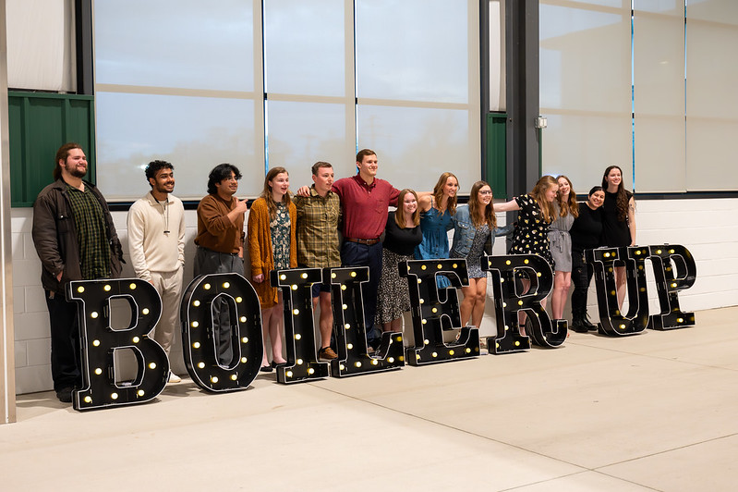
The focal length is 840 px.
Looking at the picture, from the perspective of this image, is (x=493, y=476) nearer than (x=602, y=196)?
Yes

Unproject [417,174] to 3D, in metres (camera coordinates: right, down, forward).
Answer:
(0.43, -0.65, 7.58)

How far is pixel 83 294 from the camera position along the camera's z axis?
535 cm

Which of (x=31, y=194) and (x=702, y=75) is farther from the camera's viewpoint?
(x=702, y=75)

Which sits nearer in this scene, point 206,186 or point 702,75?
point 206,186

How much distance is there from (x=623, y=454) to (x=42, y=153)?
4283 millimetres

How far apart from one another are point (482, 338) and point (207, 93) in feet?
11.1

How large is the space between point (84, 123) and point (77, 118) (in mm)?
59

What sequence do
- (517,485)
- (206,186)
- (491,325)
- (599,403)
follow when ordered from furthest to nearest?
(491,325) → (206,186) → (599,403) → (517,485)

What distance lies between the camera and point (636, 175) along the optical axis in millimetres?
9055

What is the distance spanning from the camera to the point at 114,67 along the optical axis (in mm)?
6176

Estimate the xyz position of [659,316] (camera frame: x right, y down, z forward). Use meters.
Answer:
(2.81, 0.68, 8.11)

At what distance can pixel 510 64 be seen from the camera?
26.8ft

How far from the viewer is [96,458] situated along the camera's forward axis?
4215 mm

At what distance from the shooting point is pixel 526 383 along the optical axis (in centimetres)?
586

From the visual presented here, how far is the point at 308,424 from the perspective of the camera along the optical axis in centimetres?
481

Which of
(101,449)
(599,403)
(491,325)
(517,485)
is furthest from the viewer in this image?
(491,325)

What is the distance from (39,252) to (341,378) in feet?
7.42

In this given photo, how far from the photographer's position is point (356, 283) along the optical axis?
630 cm

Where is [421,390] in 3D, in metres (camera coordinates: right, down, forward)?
(0.36, 0.98, 5.67)

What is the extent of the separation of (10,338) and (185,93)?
7.84 feet

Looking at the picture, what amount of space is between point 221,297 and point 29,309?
1317 millimetres

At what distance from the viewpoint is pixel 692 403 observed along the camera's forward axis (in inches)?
204
